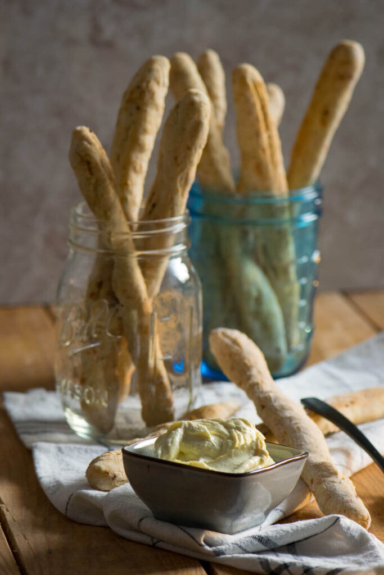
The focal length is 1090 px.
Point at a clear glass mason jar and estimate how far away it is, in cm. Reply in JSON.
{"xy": [127, 334], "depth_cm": 61.0}
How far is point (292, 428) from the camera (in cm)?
57.3
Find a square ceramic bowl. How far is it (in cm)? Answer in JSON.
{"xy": [212, 487], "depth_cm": 49.9}
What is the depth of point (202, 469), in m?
0.50
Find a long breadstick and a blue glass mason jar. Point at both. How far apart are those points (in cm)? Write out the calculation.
Long breadstick: pixel (130, 182), depth ≈ 61.7 cm
Blue glass mason jar: pixel (258, 269), depth ≈ 71.0 cm
Gap in the image plane ≈ 9.2 cm
Depth gap = 71.0 - 61.7 = 9.3 cm
Total distance = √(gap in the image plane² + depth gap²) = √(9.2² + 9.3²) = 13.1 cm
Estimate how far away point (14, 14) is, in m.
0.86
